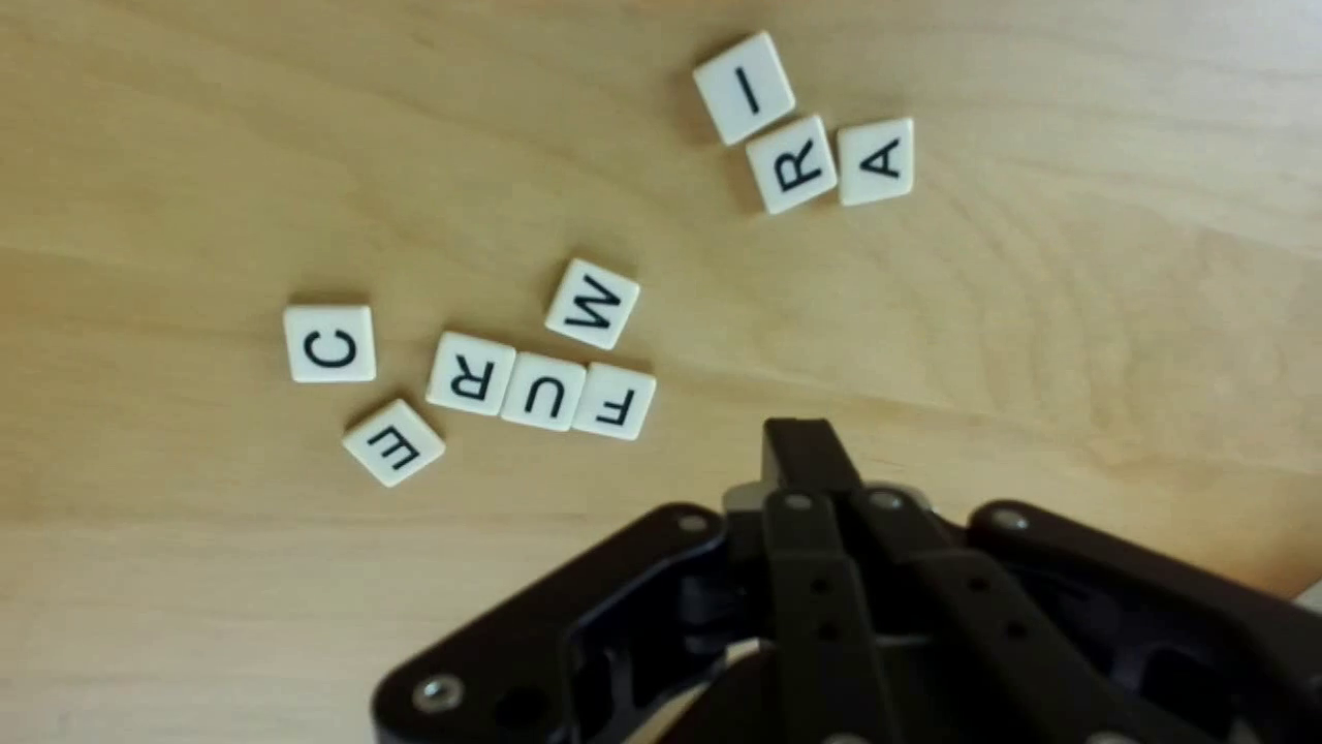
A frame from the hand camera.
sensor-to-tile at (741, 79) distance - 17.4 centimetres.
the tile at (741, 79) width across - 2.0 centimetres.
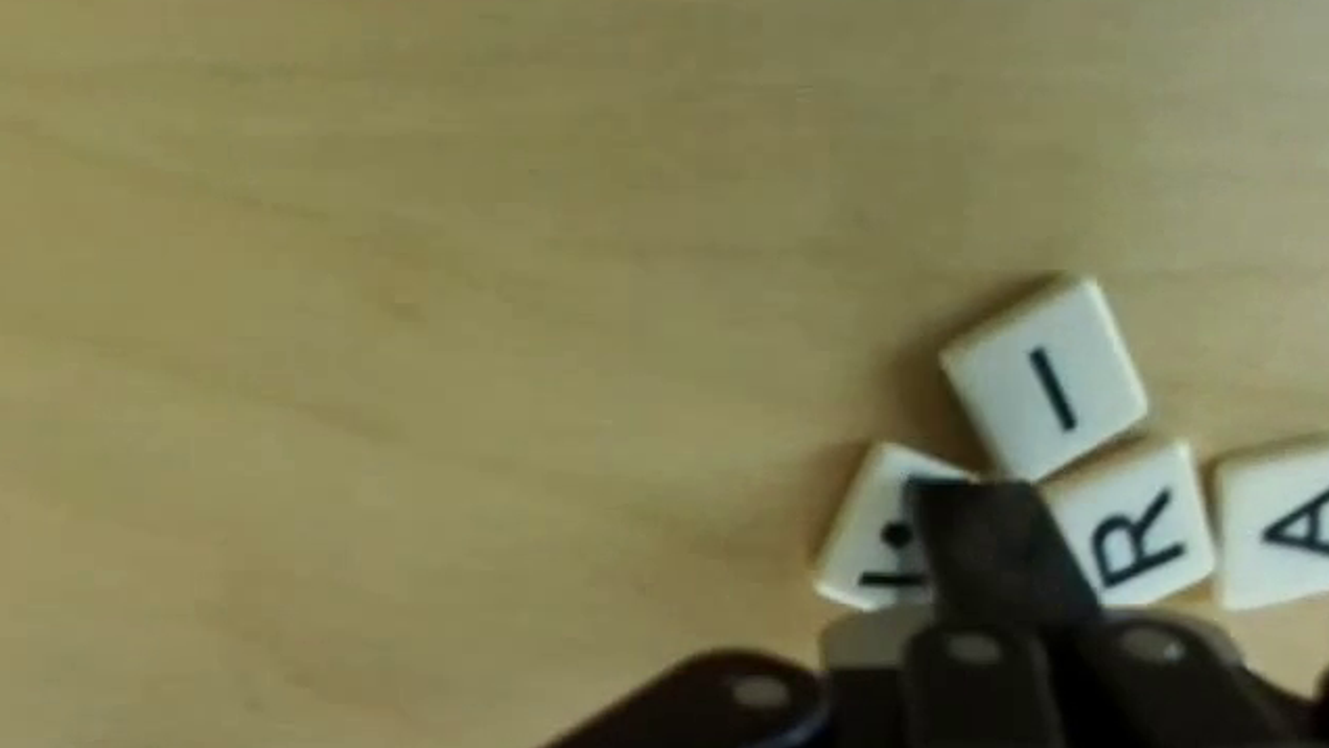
sensor-to-tile at (1043, 379) distance - 17.1 centimetres.
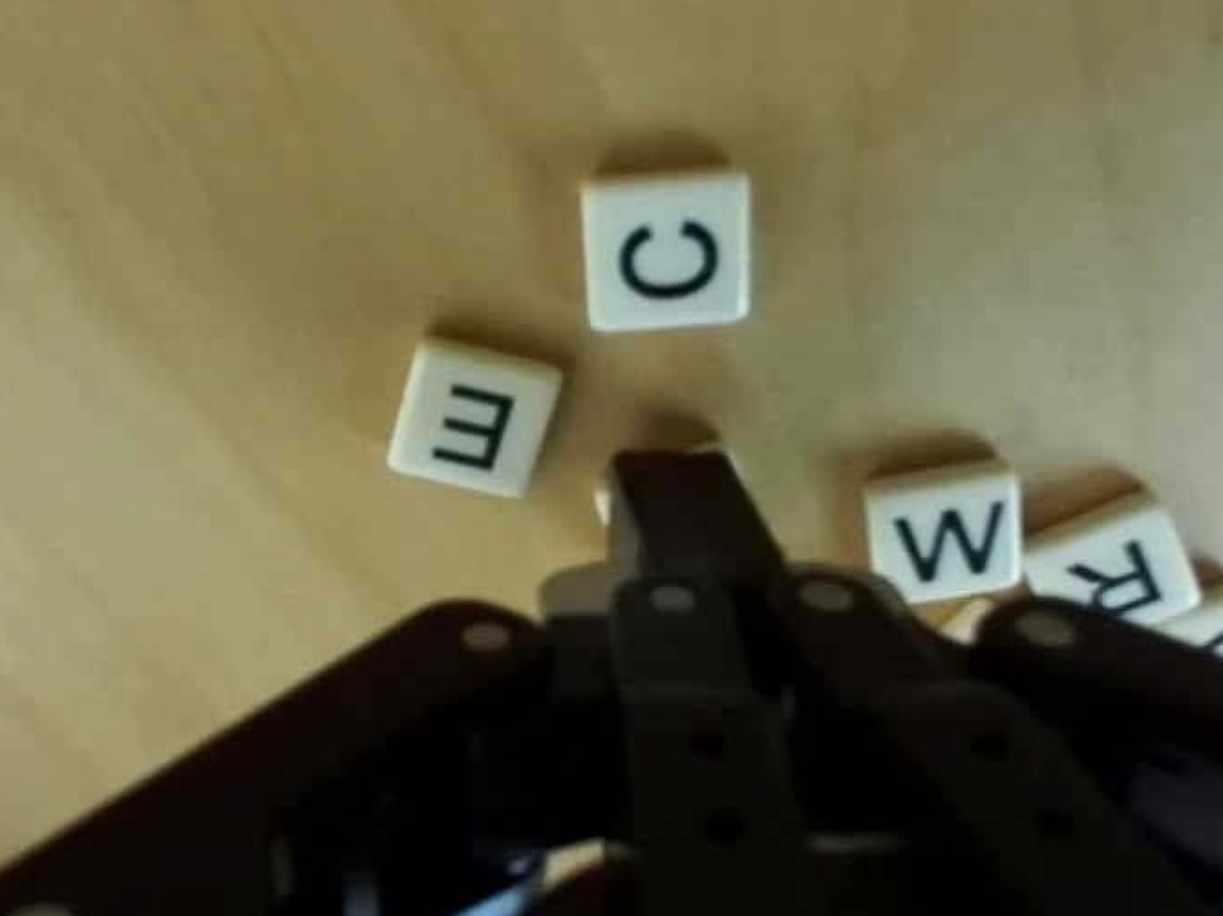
sensor-to-tile at (669, 223) distance - 15.3 centimetres.
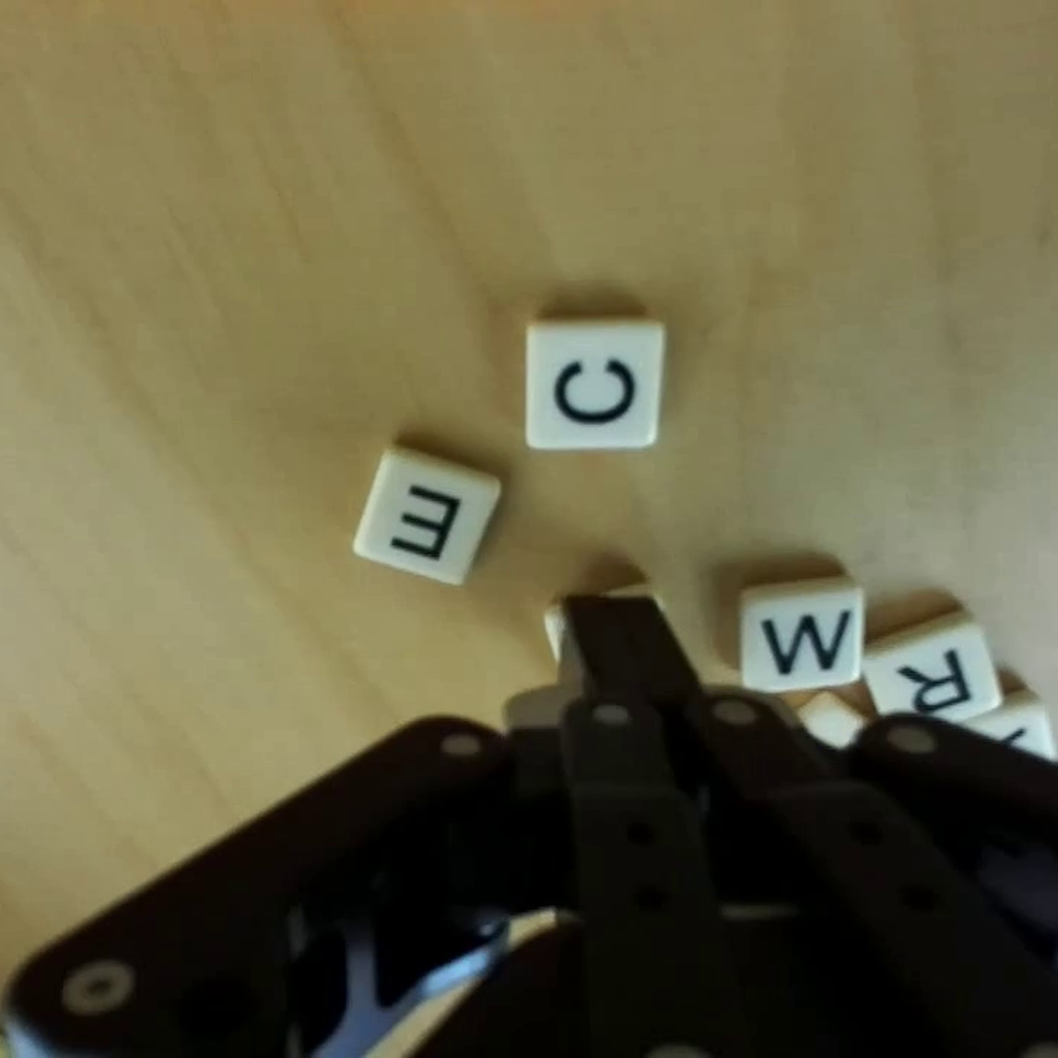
sensor-to-tile at (432, 497) distance - 16.2 centimetres.
